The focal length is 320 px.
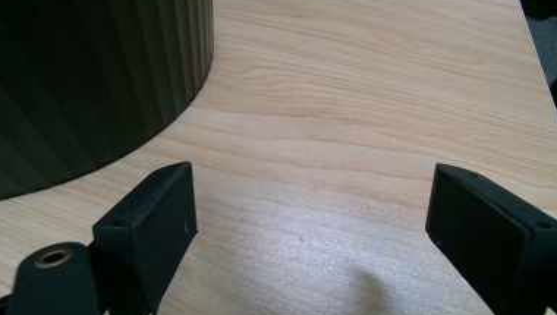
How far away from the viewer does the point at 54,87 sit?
0.324ft

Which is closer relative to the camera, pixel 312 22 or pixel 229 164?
pixel 229 164

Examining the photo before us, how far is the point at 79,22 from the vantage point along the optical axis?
0.092 metres

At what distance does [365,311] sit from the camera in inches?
4.29

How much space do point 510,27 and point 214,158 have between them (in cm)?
25.3

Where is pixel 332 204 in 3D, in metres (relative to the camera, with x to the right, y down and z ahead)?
(0.023, 0.020, 0.134)

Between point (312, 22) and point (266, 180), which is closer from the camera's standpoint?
point (266, 180)

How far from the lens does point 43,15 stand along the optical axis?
8.5 centimetres

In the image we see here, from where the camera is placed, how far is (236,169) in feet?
0.462

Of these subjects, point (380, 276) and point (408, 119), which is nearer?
point (380, 276)

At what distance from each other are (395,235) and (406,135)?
0.190 ft

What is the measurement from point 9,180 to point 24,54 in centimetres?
5.4

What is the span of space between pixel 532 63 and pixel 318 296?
0.221 metres

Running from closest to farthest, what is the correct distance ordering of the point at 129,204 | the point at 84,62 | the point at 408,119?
1. the point at 129,204
2. the point at 84,62
3. the point at 408,119

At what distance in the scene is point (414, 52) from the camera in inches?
8.23

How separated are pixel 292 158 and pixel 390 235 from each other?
0.174 ft

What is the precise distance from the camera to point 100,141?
12.5 centimetres

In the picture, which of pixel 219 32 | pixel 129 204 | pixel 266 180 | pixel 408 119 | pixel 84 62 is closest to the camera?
pixel 129 204

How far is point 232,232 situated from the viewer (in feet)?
0.404

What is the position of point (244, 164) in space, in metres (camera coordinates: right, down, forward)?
(-0.015, 0.003, 0.143)

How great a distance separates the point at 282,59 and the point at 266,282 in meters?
0.130

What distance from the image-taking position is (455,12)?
9.81 inches

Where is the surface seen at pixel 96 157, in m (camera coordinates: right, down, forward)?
(-0.073, 0.000, 0.129)
